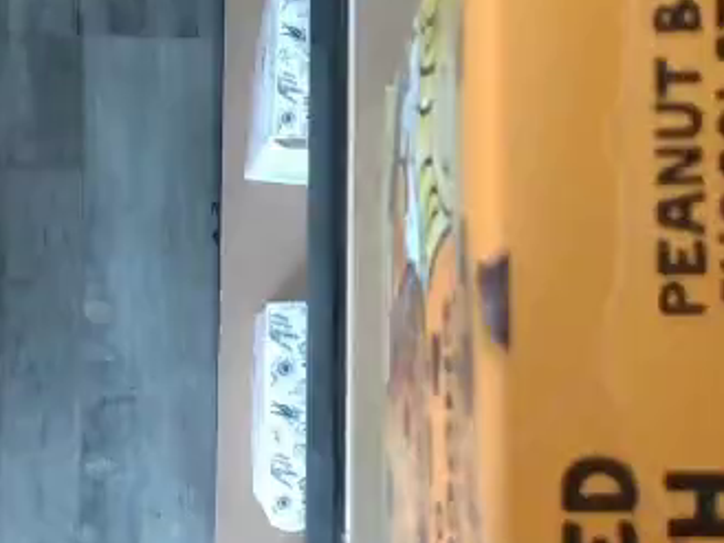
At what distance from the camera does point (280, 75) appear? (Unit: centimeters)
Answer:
73.5 centimeters
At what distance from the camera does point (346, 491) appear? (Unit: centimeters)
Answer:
26.7 centimeters
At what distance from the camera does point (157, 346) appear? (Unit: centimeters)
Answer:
96.5 centimeters
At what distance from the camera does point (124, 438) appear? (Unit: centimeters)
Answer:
95.5 centimeters
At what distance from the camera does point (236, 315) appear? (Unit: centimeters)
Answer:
90.2 centimeters
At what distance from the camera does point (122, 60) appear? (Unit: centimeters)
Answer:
97.9 centimeters
